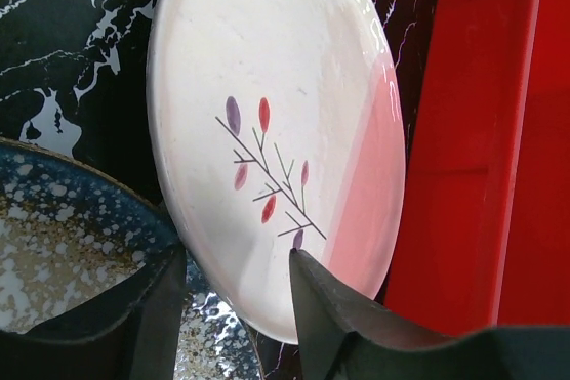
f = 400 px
Camera depth of the pink-cream plate seen at (275, 114) relative to the speckled grey plate seen at (26, 233): farther.
From the camera's view, the hand is located, with respect to the pink-cream plate seen at (275, 114), on the left.
To avoid the speckled grey plate seen at (26, 233), the gripper should sidestep right.
The answer for where the pink-cream plate seen at (275, 114) is vertically in the image relative to the speckled grey plate seen at (26, 233) is up.
